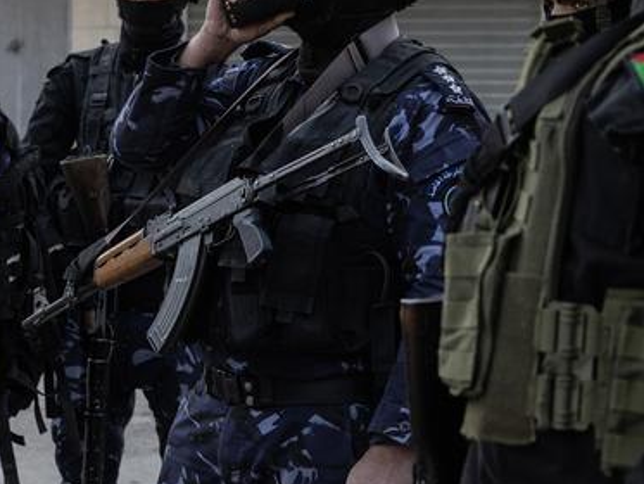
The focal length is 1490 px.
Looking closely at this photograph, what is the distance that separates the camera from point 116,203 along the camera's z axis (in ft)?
15.1

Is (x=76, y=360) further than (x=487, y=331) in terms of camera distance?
Yes

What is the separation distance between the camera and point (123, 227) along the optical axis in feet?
12.4

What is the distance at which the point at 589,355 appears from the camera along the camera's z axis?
5.62 ft

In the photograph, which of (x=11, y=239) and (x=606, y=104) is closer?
(x=606, y=104)

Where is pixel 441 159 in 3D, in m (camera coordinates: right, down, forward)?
(0.23, -0.16, 2.88)

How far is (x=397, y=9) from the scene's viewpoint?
326 centimetres

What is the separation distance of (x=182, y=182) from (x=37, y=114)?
6.42 feet

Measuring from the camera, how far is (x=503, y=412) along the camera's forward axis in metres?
1.81

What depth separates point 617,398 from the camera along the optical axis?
1.70 metres

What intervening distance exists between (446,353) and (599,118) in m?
0.37

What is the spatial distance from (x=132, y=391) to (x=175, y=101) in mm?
1340

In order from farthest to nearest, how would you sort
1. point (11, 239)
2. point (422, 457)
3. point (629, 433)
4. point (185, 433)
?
1. point (11, 239)
2. point (185, 433)
3. point (422, 457)
4. point (629, 433)

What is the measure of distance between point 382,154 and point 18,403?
1.94 metres

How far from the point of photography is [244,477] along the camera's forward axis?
9.63 feet

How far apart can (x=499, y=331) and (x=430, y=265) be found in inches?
40.4

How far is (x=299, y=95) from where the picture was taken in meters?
3.22

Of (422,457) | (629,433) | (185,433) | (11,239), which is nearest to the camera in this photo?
(629,433)

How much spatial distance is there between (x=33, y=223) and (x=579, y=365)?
122 inches

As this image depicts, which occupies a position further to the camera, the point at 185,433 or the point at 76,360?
the point at 76,360

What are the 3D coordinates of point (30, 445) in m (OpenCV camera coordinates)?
(-1.26, 0.88, 6.40)

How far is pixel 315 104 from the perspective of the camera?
10.3 ft

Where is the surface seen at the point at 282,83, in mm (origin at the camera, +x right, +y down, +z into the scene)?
(-87, -349, 3283)
